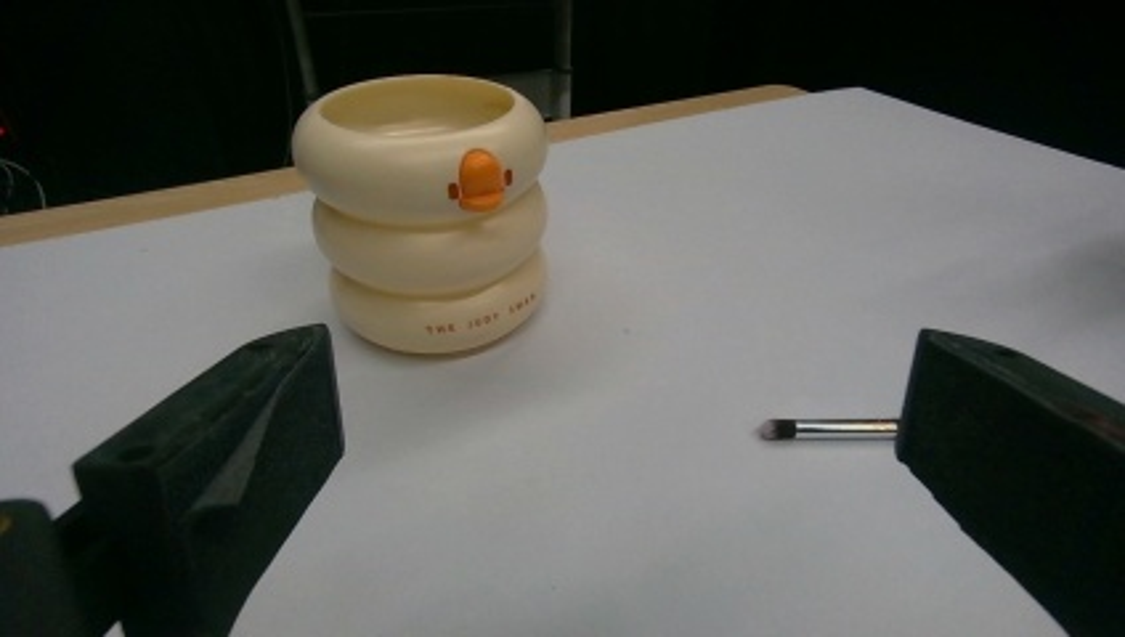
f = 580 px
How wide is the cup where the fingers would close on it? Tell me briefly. Somewhere near 0.097 meters.
